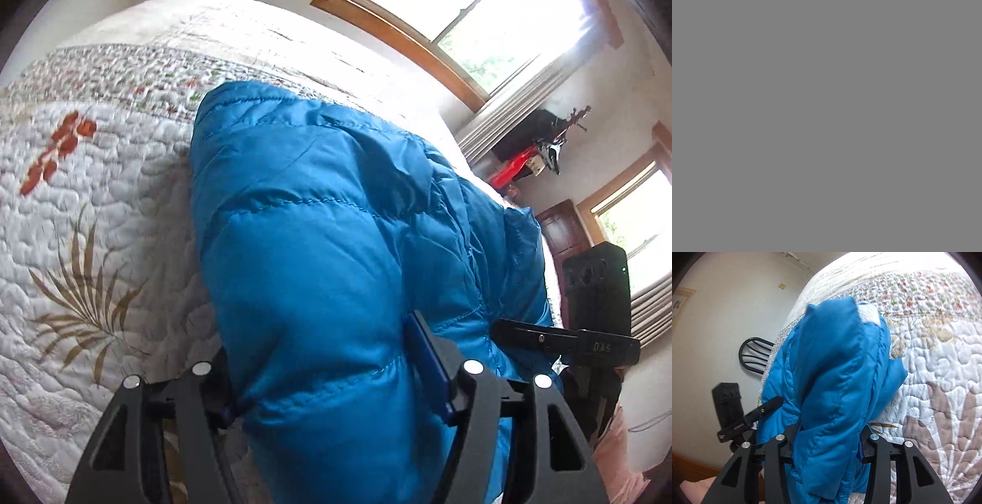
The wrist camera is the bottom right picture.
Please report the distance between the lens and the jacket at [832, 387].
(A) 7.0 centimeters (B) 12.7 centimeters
A
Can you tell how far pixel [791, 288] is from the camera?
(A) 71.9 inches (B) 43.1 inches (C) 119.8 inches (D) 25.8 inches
B
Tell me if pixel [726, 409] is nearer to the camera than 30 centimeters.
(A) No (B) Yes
B
